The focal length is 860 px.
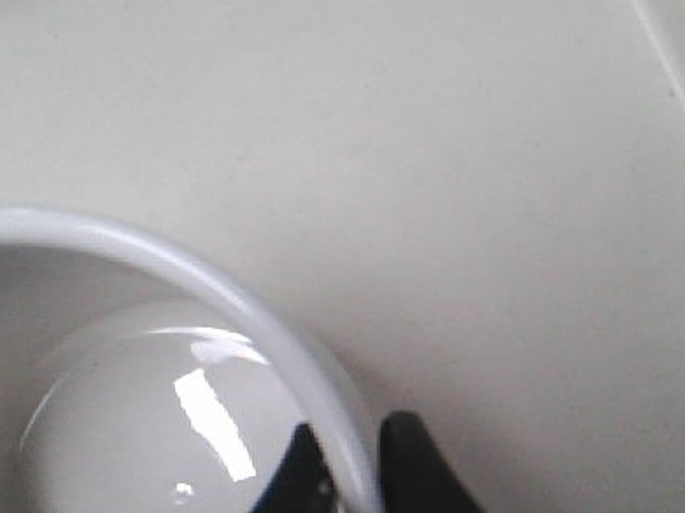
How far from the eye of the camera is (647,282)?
22.1 centimetres

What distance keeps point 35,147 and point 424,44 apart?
0.341 feet

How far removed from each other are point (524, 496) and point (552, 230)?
0.220 ft

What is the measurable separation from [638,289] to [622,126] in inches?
1.70

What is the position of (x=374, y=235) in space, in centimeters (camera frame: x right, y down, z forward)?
(0.8, -0.5, 22.1)

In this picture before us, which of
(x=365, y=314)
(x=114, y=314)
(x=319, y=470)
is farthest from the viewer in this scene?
(x=365, y=314)

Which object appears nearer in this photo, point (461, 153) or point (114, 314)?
point (114, 314)

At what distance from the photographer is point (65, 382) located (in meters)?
0.180

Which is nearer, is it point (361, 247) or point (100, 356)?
point (100, 356)

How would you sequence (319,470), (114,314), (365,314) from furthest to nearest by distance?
(365,314), (114,314), (319,470)

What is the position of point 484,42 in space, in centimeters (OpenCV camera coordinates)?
(3.8, -5.7, 22.9)

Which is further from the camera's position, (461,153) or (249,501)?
(461,153)

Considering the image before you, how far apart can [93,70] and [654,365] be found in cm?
16.2

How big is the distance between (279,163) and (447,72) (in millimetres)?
51

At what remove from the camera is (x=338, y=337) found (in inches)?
8.53

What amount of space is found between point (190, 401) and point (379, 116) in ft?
0.292

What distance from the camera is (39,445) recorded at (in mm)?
182

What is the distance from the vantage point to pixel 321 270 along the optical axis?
0.719ft

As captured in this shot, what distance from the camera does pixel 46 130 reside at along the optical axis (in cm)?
22.1

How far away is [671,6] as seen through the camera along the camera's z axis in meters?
0.225

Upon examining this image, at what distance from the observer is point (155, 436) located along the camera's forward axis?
0.187 metres

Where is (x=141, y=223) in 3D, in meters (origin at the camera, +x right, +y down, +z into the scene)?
(-0.051, -0.008, 0.219)

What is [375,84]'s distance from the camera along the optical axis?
22.7 cm
